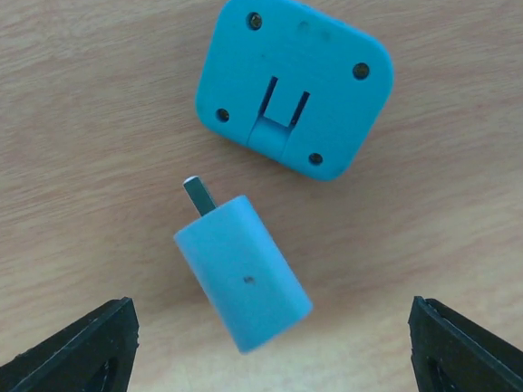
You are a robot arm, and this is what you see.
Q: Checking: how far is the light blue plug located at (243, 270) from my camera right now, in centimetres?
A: Roughly 10.5 centimetres from the viewpoint.
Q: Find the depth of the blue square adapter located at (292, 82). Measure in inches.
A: 4.9 inches or so.
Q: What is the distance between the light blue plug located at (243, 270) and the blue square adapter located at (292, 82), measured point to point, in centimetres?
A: That's roughly 6.6 centimetres.
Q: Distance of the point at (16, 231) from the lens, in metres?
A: 0.146 metres, roughly.
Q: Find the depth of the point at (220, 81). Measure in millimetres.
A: I'd estimate 130 millimetres.
